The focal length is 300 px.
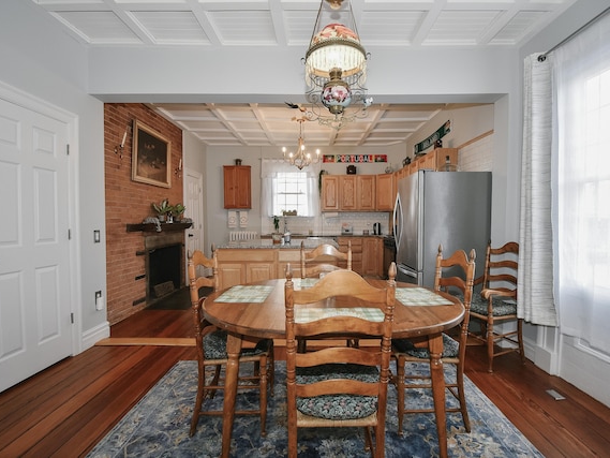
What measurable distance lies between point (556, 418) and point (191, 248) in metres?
5.77

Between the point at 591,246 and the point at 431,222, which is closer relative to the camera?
the point at 591,246

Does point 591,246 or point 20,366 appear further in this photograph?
point 20,366

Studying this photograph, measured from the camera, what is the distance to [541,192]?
7.40 ft

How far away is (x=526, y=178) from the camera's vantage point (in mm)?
2364

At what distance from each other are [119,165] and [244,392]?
3.22 m

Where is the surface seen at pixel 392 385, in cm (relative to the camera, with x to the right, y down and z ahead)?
(69, 121, 226)

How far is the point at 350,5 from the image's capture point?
2.28 m

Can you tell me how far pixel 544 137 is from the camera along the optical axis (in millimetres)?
2248

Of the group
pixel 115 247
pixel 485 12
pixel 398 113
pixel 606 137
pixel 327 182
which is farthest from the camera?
pixel 327 182

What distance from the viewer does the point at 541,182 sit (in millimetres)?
2253

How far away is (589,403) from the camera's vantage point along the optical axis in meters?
1.91

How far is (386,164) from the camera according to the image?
6.82m

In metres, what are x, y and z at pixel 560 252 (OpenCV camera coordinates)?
(1.92, 0.18, 2.13)

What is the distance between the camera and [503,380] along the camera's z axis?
226 centimetres

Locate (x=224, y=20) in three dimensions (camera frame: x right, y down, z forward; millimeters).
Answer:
(-675, -1766, 2546)

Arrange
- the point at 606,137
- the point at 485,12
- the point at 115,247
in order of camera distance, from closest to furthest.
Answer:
1. the point at 606,137
2. the point at 485,12
3. the point at 115,247

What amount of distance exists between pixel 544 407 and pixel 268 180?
6050 millimetres

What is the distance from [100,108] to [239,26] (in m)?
1.79

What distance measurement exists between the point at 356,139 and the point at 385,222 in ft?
6.55

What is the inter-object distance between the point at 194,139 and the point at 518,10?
5610 millimetres

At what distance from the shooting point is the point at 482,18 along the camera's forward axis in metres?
2.42

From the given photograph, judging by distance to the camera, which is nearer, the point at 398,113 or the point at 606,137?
the point at 606,137
